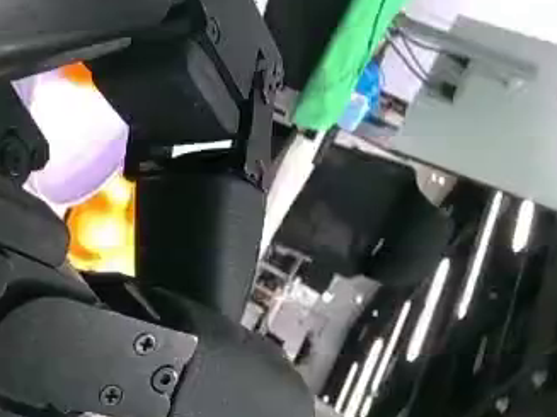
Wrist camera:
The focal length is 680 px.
Input: distance camera the bread at pixel (x=97, y=220)
Answer in meters.
Output: 0.47 meters
Input: Now find how far the point at (x=505, y=55) is from the bread at pixel (x=97, y=220). Answer in meters.
Output: 1.36 meters
Input: Estimate the camera's range to the point at (x=353, y=22). Answer in meters.
Output: 0.99 meters
Input: The point at (x=426, y=12) is how far from the camera, in meters?
Output: 2.35 meters
Input: what depth is the point at (x=411, y=397) at
Answer in meters.
Output: 5.66 meters
Input: How much farther into the scene does the point at (x=314, y=348) lie than the point at (x=494, y=162), in meters?
Output: 4.11 meters
Input: how far away is the point at (x=426, y=12) from the point at (x=494, y=162)
Answer in meters.
Output: 1.06 meters
